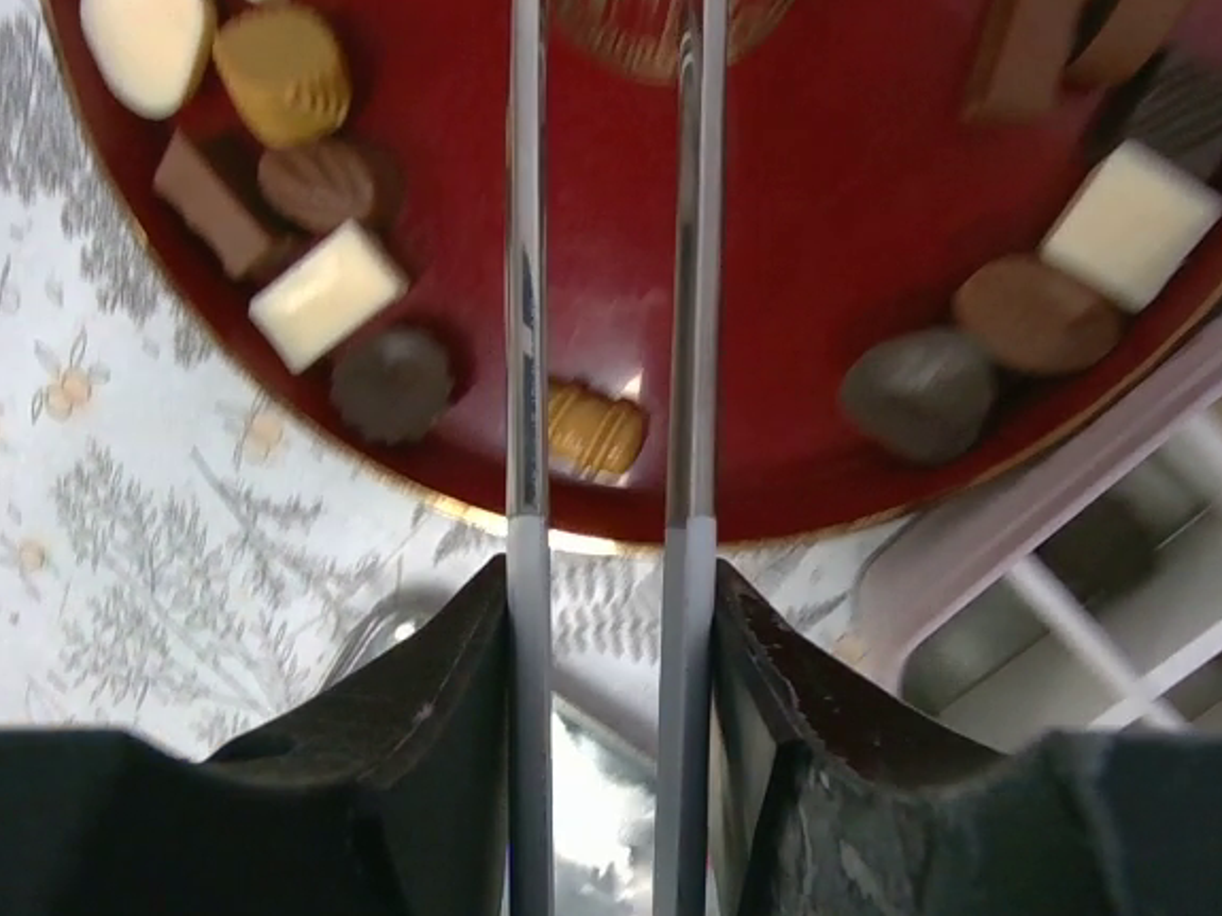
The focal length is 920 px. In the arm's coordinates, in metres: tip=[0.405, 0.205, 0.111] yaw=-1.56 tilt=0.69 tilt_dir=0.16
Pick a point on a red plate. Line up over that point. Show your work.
Red plate: pixel (887, 196)
Where the gripper would land: (663, 461)
Error right in the image ≈ 0.056 m
Error up in the image ≈ 0.066 m
Image right, in the arm's axes = (cos(yaw), sin(yaw)) = (cos(-1.56), sin(-1.56)) = (0.011, -1.000)
Image up, in the arm's axes = (-sin(yaw), cos(yaw)) = (1.000, 0.011)
Move = error right * image right + error up * image up = 0.056 * (0.011, -1.000) + 0.066 * (1.000, 0.011) = (0.067, -0.055) m
New position = tip + move = (0.405, 0.205) + (0.067, -0.055) = (0.472, 0.150) m
Length of the move = sqrt(0.067^2 + (-0.055)^2) = 0.087 m
Already lined up (within 0.02 m)? 0.087 >= 0.02, so no
